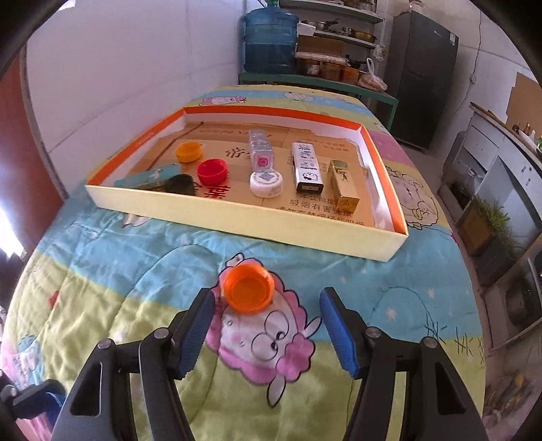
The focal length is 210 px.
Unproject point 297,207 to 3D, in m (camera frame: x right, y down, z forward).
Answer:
(0.025, -0.026, 0.181)

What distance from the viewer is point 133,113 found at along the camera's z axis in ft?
0.930

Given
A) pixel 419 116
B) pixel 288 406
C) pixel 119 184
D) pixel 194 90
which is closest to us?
pixel 288 406

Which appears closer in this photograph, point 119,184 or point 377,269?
point 377,269

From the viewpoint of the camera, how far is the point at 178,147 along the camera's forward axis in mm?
216

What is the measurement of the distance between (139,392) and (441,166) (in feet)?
8.007

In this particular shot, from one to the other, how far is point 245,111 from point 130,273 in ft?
0.932

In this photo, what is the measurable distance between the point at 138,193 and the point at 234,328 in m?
0.127

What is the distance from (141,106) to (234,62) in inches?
26.44

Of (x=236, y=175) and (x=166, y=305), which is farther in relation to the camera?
(x=236, y=175)

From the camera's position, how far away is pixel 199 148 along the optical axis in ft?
0.706

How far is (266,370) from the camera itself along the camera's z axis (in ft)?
0.329

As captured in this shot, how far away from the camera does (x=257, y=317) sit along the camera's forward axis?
0.393ft

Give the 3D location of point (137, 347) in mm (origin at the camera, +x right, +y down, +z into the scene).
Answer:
(-57, 47, 67)

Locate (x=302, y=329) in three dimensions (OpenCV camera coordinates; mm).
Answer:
(20, 56, 116)

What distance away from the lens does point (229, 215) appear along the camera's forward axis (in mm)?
143

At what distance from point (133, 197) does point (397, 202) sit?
0.724 feet

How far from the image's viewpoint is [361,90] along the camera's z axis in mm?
753

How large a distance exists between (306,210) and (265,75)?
3.194 ft

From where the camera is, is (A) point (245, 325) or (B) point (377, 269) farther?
(B) point (377, 269)

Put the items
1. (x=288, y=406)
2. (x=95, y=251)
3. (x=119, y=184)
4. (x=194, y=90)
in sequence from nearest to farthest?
(x=288, y=406) → (x=95, y=251) → (x=119, y=184) → (x=194, y=90)

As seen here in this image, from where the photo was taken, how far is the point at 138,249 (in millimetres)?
147

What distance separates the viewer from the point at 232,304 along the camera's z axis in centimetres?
11.9
